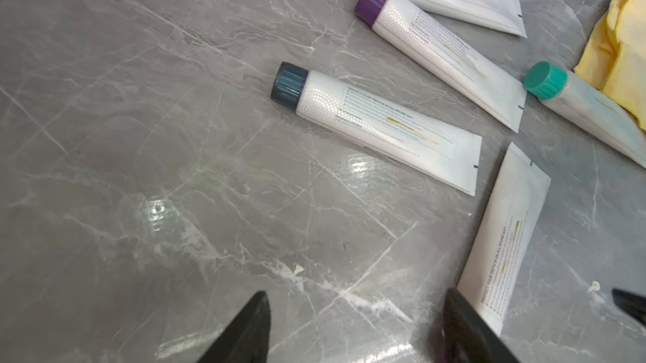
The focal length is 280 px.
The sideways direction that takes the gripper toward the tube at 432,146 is right.
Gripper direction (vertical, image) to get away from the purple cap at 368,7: down.
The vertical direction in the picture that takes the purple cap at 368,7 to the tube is down.
